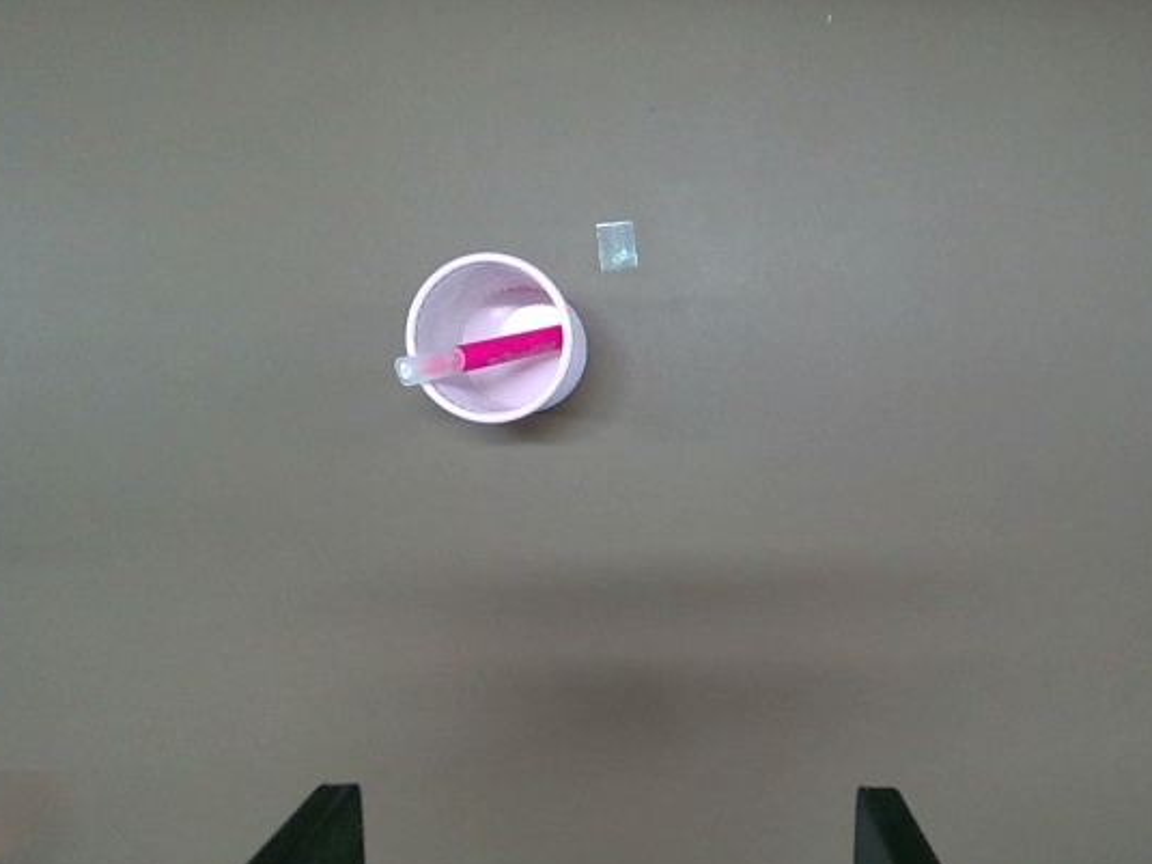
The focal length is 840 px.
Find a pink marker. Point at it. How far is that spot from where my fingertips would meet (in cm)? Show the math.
Where the fingertips would meet: at (613, 805), depth ≈ 16.4 cm
Pink marker: at (431, 367), depth ≈ 45.7 cm
Ahead = object depth − fingertip depth = 45.7 − 16.4 = 29.3 cm
Right of the fingertips ≈ -11.8 cm
Down from the fingertips ≈ -12.9 cm
Total distance = √(ahead² + right² + down²) = √(29.3² + (-11.8)² + (-12.9)²) = 34.1 cm
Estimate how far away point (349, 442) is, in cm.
54.1
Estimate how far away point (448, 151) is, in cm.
51.2
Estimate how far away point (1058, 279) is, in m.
0.514
